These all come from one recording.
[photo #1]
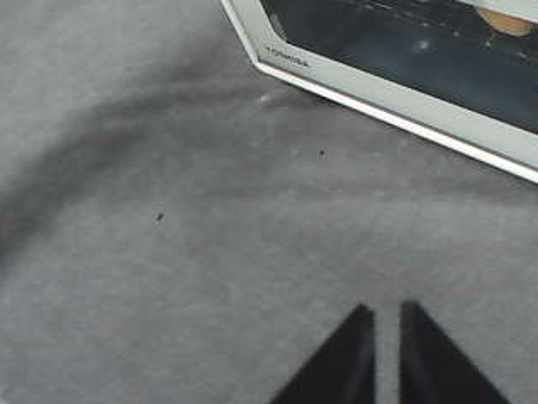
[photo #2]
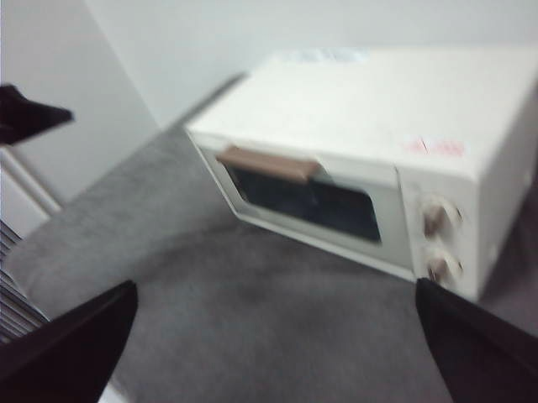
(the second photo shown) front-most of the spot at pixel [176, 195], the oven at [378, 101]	oven at [378, 101]
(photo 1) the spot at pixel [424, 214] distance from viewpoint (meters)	0.486
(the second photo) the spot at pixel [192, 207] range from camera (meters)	0.708
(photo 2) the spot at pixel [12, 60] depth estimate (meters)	1.283
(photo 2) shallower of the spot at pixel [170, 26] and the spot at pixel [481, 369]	spot at pixel [481, 369]
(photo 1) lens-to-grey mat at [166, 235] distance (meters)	0.549
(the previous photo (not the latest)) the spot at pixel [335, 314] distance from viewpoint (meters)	0.467
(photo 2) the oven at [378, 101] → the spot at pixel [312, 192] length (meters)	0.122
